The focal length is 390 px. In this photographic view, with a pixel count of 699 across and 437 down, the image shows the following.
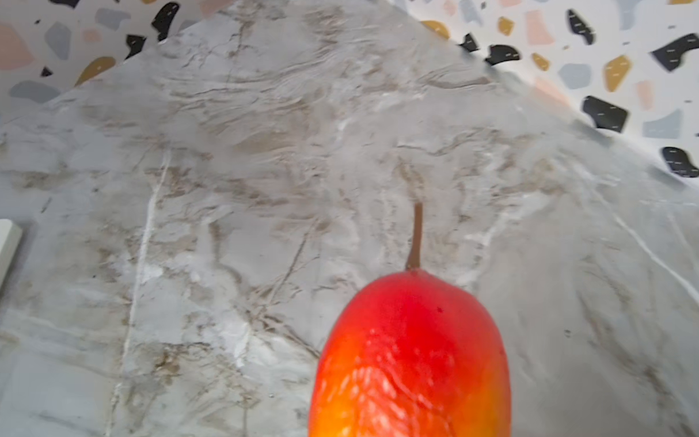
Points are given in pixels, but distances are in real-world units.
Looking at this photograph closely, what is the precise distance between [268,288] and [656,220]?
395 millimetres

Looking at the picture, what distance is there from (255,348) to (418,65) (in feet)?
1.215

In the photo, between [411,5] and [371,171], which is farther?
[411,5]

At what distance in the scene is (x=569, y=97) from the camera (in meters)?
0.462

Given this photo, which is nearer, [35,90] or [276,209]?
[276,209]

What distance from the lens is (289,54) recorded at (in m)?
0.519

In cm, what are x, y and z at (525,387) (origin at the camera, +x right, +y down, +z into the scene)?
(14.6, 13.1, 29.6)

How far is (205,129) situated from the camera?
460 millimetres

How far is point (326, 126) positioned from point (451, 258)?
0.203m

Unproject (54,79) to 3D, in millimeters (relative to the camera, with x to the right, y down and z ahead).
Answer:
(-361, -161, 554)

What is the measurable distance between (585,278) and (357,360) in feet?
1.149

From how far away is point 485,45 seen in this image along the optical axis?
0.513m

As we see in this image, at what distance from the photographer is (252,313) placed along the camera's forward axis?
1.140 ft

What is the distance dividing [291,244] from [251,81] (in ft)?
0.724

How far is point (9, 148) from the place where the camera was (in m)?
0.460

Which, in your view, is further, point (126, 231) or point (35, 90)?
point (35, 90)

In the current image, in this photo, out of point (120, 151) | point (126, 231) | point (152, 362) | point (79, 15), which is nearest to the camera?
point (152, 362)

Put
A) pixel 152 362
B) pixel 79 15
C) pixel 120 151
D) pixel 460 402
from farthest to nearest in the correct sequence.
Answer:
pixel 79 15, pixel 120 151, pixel 152 362, pixel 460 402

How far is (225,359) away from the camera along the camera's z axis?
0.330 meters

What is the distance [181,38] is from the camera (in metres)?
0.543

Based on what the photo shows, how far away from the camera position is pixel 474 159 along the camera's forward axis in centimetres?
41.8

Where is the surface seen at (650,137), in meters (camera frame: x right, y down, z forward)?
(0.355, -0.090, 0.412)

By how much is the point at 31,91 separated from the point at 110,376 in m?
0.391
